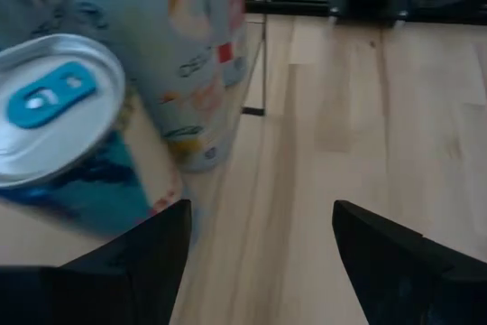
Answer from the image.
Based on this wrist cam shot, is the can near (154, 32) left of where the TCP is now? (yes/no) Yes.
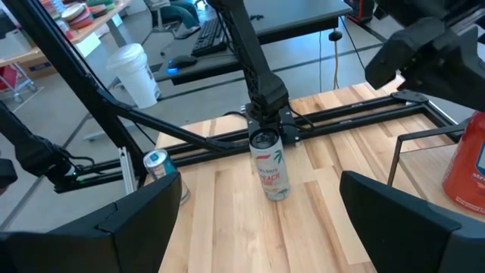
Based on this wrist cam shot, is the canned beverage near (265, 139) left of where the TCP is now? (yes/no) No.
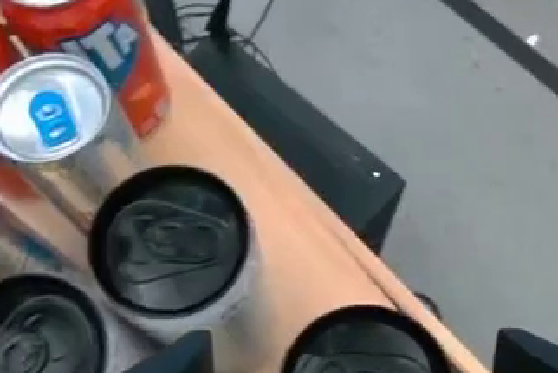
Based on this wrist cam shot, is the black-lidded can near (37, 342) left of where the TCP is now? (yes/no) Yes.
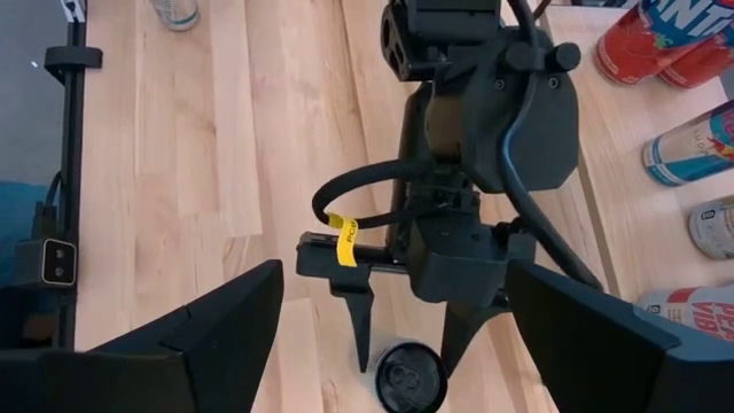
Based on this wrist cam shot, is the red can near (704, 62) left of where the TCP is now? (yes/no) No.
